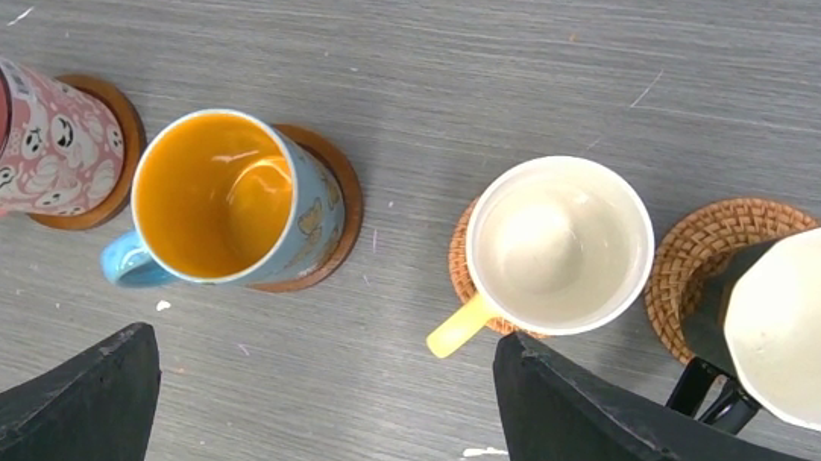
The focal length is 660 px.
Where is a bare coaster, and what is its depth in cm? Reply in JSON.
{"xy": [732, 223], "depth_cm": 36.7}
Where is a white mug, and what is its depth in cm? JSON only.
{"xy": [557, 226], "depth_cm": 38.3}
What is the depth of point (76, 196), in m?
0.419
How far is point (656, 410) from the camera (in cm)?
9.6
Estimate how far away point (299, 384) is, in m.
0.431
